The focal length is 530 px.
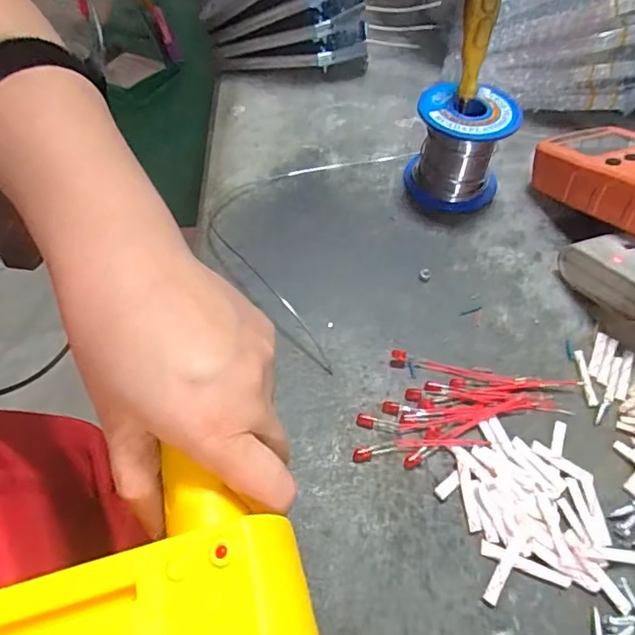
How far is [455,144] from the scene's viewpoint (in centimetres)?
33.0

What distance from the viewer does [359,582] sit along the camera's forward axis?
23.2 centimetres

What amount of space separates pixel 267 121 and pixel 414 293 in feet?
0.644

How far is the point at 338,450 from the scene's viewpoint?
0.263 m

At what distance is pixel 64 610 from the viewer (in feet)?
0.594

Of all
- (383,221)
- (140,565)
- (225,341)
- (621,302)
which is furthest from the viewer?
(383,221)

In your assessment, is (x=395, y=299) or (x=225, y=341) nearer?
(x=225, y=341)

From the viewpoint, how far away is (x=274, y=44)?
0.431 meters

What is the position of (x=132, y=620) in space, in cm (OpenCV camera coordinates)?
(-5.9, 9.5, 17.7)

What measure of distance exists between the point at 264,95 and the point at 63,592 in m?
0.379

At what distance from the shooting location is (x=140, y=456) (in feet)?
0.697

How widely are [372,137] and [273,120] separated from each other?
81mm

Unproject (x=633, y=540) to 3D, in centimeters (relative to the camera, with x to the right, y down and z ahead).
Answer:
(13.4, 9.4, 24.2)

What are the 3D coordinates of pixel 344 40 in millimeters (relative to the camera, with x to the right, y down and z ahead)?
(23, -235, 428)

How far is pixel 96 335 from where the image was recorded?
198 millimetres

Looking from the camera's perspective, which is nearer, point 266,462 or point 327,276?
point 266,462

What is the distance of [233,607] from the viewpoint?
0.580 feet

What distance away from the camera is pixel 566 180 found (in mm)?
337

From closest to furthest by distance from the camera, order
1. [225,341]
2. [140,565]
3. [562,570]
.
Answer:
1. [140,565]
2. [225,341]
3. [562,570]

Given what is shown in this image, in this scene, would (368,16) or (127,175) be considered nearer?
(127,175)

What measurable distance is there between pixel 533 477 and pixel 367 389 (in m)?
0.085

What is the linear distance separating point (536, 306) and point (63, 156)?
26.3 cm

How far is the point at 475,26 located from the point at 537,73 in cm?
12.6
